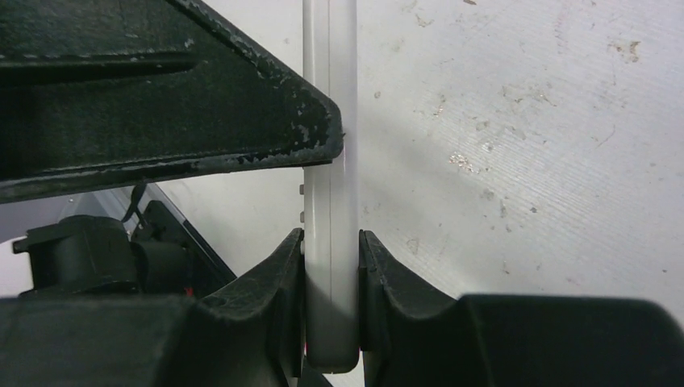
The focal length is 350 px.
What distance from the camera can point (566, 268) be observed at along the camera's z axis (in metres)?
0.243

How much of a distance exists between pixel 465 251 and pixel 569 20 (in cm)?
19.2

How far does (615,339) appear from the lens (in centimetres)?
3.1

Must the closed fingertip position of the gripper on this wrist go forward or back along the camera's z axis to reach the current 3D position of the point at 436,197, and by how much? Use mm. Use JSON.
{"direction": "forward", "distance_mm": 142}

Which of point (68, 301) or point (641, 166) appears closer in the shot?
point (68, 301)

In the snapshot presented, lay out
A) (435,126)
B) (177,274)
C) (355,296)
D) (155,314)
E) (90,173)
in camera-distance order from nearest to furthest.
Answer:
(155,314) < (90,173) < (355,296) < (435,126) < (177,274)

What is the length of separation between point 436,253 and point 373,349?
0.688 ft

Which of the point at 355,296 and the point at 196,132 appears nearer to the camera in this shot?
the point at 196,132

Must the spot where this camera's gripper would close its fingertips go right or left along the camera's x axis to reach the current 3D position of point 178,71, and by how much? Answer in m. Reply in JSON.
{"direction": "left", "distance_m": 0.030}

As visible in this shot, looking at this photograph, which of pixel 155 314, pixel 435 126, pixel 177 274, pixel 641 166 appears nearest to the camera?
pixel 155 314

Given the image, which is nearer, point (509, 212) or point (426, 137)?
point (509, 212)

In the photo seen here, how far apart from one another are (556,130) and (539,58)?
5.9 cm

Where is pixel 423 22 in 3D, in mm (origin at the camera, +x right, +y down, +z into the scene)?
(77, -155, 316)

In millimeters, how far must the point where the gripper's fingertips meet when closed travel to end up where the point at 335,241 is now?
49

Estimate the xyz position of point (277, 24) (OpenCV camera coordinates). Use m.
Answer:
(-0.072, -0.194, 0.402)

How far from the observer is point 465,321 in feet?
0.117

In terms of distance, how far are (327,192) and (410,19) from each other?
0.927 ft

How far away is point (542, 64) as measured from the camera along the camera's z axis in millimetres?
266

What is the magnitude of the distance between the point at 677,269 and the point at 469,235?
0.409 ft

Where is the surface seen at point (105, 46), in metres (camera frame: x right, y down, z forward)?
(-0.046, -0.029, 0.068)

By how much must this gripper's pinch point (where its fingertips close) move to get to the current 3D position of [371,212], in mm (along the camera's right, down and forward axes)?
(32, -1, 168)

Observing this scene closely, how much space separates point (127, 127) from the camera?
70mm

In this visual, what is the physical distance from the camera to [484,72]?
28.6 cm

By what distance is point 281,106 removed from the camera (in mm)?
77

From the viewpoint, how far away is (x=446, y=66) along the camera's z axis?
0.989 feet

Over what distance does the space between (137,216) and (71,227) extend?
0.168 m

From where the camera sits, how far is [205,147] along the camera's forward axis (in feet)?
0.240
